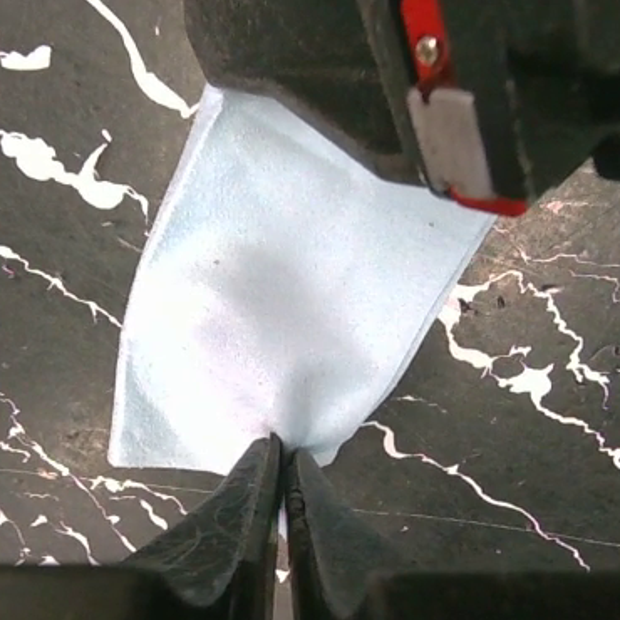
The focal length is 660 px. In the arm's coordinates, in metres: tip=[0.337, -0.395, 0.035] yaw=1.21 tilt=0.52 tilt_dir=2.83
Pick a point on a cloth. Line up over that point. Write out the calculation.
Cloth: pixel (294, 280)
Spot straight below the gripper: (279, 428)
Offset right in the image ≈ 0.003 m
Offset up in the image ≈ 0.040 m
Image right, in the arm's axes = (cos(yaw), sin(yaw)) = (cos(1.21), sin(1.21)) = (0.353, 0.936)
Image up, in the arm's axes = (-sin(yaw), cos(yaw)) = (-0.936, 0.353)
Move = offset right × image right + offset up × image up = 0.003 × (0.353, 0.936) + 0.040 × (-0.936, 0.353) = (-0.036, 0.017) m
Target = tip + move = (0.337, -0.395) + (-0.036, 0.017) = (0.301, -0.378) m
Length of the move = √((-0.036)² + 0.017²) = 0.040 m
Lined up to begin with (within 0.02 m)? 0.040 ≥ 0.02, so no
